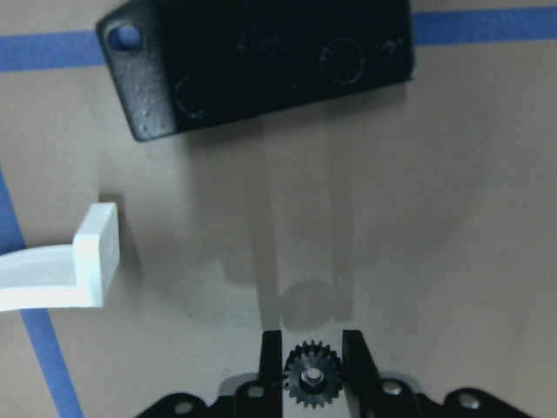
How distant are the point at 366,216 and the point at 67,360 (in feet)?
0.455

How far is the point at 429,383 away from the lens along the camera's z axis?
19.8 cm

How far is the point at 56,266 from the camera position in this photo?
5.38 inches

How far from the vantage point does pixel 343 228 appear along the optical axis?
15.8 centimetres

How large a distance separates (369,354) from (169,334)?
87 mm

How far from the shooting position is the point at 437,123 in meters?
0.145

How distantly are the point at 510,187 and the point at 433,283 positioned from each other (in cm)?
4.9

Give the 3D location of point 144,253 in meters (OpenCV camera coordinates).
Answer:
(-0.053, 0.017, 0.155)

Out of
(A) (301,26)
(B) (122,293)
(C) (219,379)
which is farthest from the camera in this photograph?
(C) (219,379)

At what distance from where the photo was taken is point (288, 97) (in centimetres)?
12.5

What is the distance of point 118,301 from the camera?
0.532 feet

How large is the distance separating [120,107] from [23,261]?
64mm

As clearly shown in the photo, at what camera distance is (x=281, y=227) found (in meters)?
0.155

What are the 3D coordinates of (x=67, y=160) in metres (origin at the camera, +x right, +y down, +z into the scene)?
(-0.074, -0.016, 0.137)

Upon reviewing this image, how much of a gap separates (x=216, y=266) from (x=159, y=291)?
2.5cm

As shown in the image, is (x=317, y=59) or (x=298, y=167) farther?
(x=298, y=167)

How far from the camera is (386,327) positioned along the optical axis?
181 millimetres

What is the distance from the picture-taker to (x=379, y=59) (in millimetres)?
124

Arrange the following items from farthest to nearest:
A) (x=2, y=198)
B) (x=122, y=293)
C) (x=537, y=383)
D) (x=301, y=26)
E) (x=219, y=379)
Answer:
1. (x=537, y=383)
2. (x=219, y=379)
3. (x=122, y=293)
4. (x=2, y=198)
5. (x=301, y=26)

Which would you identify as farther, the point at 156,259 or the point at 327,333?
the point at 327,333

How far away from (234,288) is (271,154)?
0.191ft

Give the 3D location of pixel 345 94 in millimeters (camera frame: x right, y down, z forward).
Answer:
(19, -35, 127)

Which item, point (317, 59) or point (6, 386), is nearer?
point (317, 59)
